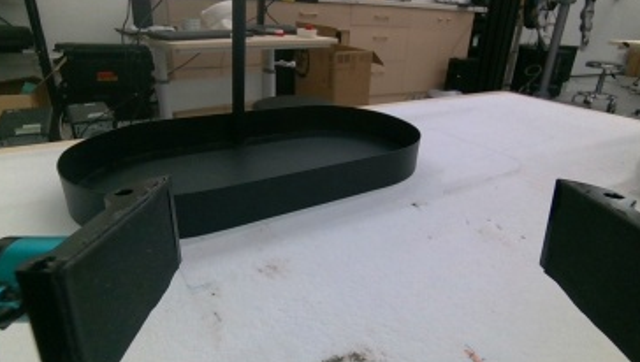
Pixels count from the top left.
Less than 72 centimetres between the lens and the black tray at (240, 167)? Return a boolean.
True

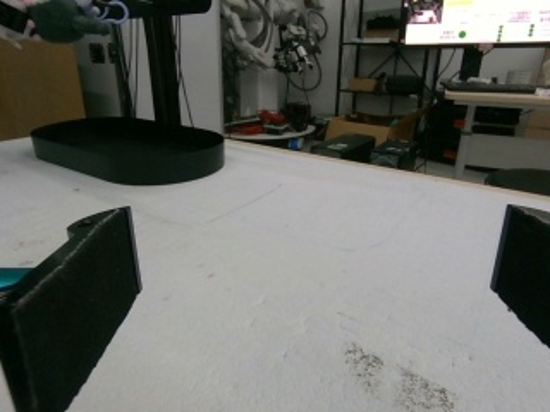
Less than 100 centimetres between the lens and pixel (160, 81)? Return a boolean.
True

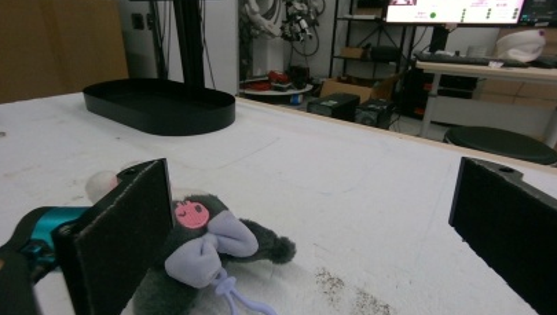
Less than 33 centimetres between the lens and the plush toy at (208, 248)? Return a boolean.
True

